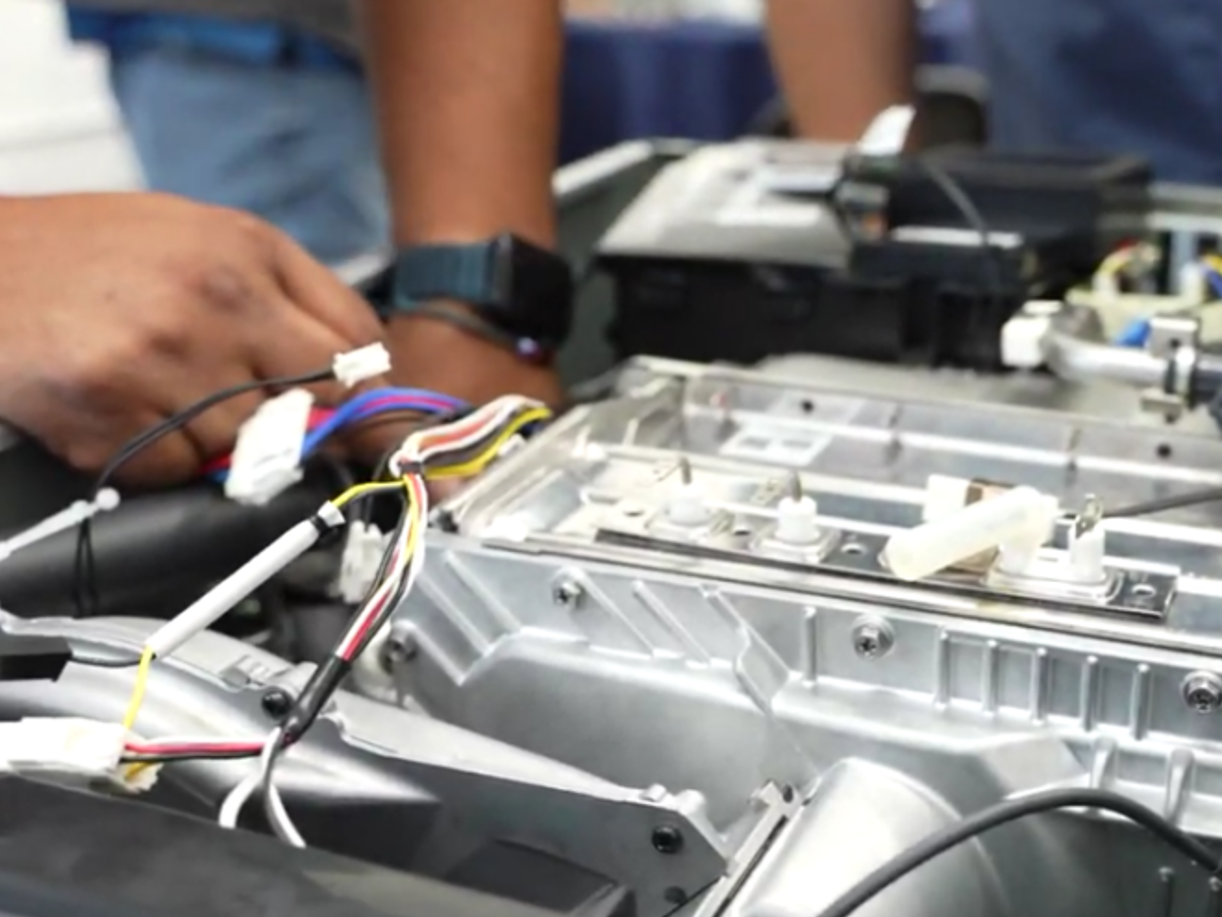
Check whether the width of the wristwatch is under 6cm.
yes
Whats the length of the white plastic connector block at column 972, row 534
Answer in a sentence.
That's around 4.9cm.
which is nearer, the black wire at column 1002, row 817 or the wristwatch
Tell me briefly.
the black wire
